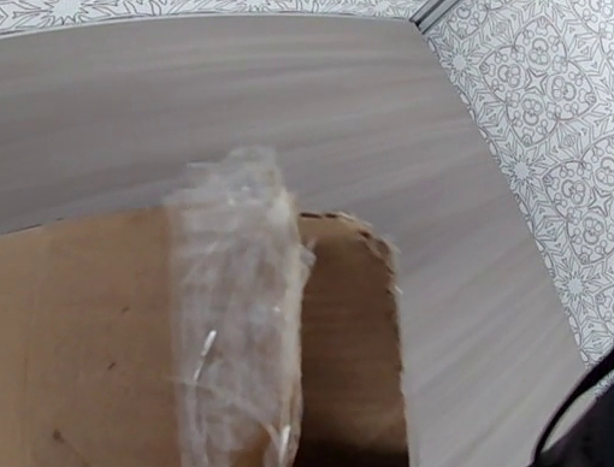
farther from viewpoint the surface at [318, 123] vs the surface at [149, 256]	the surface at [318, 123]
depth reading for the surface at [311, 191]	0.51 m
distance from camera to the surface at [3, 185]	0.35 m
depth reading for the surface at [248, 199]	0.10 m
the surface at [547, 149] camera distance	0.73 m
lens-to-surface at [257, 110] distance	0.52 m
